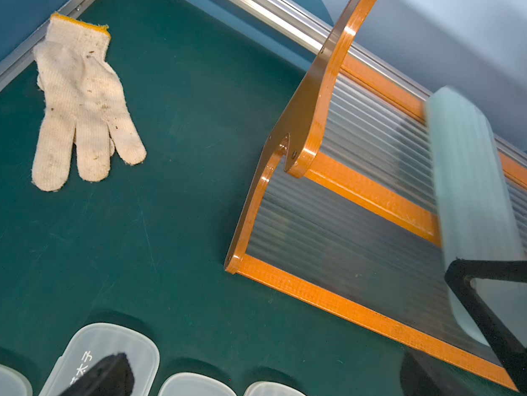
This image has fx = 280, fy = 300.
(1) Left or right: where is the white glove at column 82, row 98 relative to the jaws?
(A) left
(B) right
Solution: (A) left
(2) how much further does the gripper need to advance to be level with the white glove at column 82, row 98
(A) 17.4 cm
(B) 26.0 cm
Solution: (B) 26.0 cm
